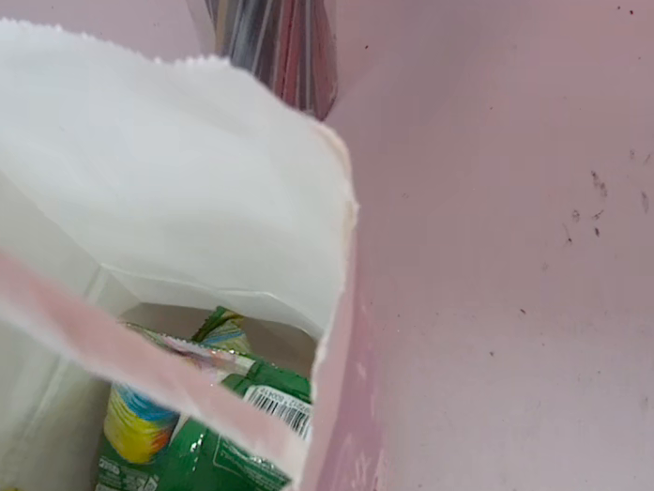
Assess if point (551, 85) is at a larger distance from the camera than point (493, 314). Answer: Yes
Assess if point (448, 269) is at a larger distance from the camera than point (418, 35). Answer: No
Assess if point (521, 437) is at a larger distance from the camera than point (465, 135). Answer: No
Estimate the true distance between point (448, 269) and point (418, 35). Answer: 16.7 cm
Is point (636, 312) more than 60 cm from where the picture was taken? Answer: No
